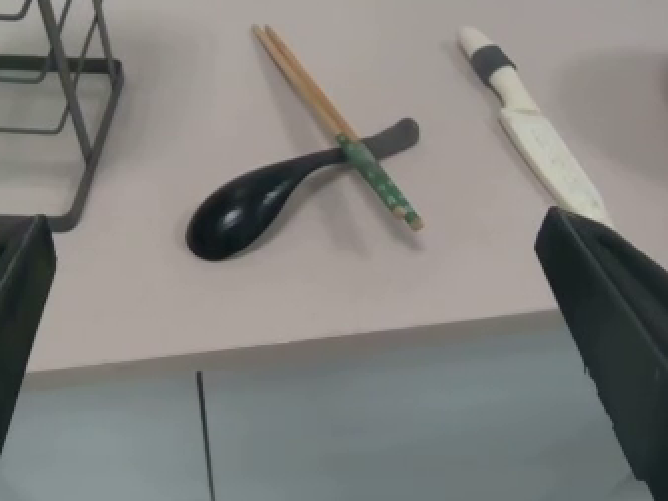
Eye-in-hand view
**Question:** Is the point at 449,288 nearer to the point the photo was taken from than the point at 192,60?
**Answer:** Yes.

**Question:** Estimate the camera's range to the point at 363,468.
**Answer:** Approx. 52.0 centimeters.

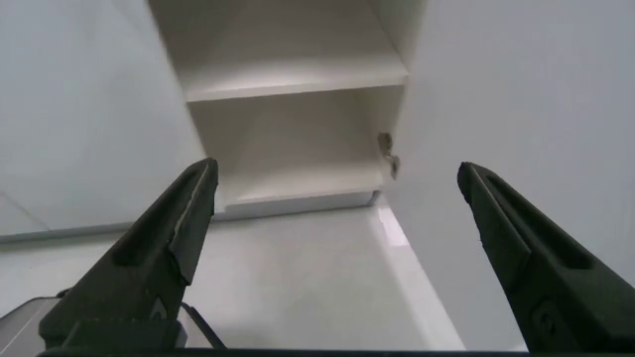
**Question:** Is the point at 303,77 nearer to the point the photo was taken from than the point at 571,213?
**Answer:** No.

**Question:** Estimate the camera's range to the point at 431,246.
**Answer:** Approx. 60.8 centimeters.

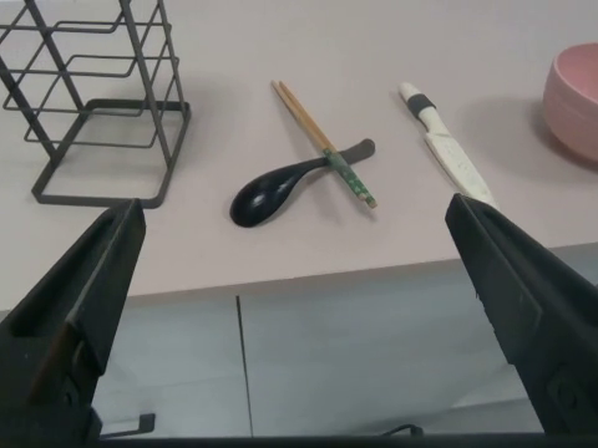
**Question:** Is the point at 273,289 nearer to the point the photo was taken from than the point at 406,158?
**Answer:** Yes.

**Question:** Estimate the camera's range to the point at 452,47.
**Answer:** Approx. 62.5 centimeters.

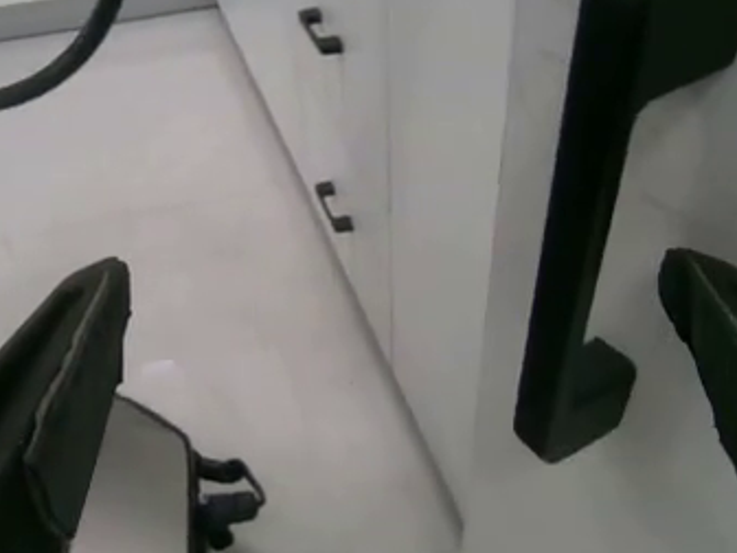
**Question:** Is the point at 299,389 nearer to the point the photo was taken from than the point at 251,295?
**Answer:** Yes.

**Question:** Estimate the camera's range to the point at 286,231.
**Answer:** Approx. 125.2 centimeters.

